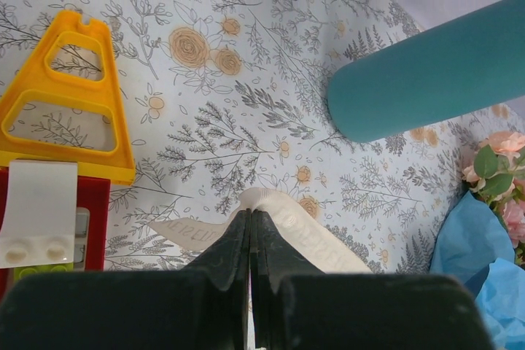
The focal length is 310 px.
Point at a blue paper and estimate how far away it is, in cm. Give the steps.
Pixel: (473, 242)
Endpoints: (434, 252), (499, 222)
Span in the image = sqrt((499 - 434)^2 + (252 - 222)^2) = 72 px
Physical span ≈ 10.5 cm
Distance from the camera = focal length * physical span / span in the image = 310 * 10.5 / 72 = 45.2 cm
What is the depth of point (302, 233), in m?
0.17
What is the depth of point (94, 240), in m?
0.21
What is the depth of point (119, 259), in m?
0.24
